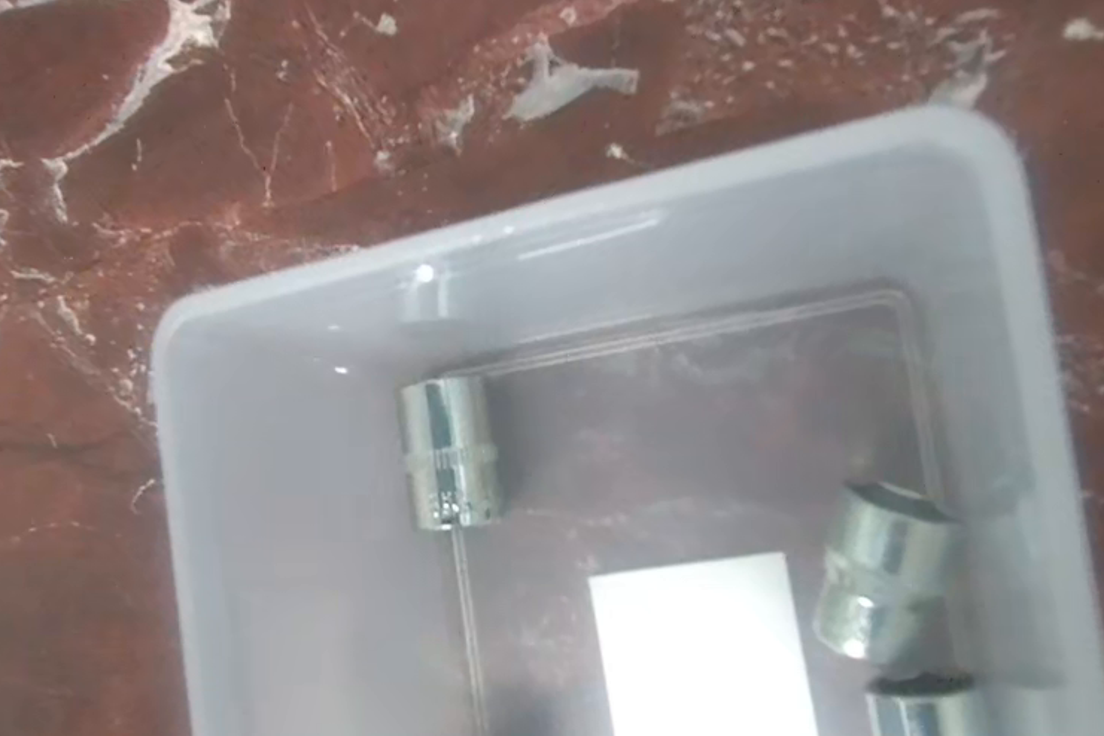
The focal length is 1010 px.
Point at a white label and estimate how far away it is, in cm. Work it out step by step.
Pixel: (709, 695)
Edges: (613, 722), (810, 691)
Apparent span = sqrt((810 - 613)**2 + (722 - 691)**2) = 199 px
Real span ~ 3.5 cm
Distance = focal length * real span / apparent span = 1010 * 3.5 / 199 = 17.8 cm
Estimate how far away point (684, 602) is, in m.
0.182
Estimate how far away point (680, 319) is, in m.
0.182
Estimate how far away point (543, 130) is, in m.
0.196
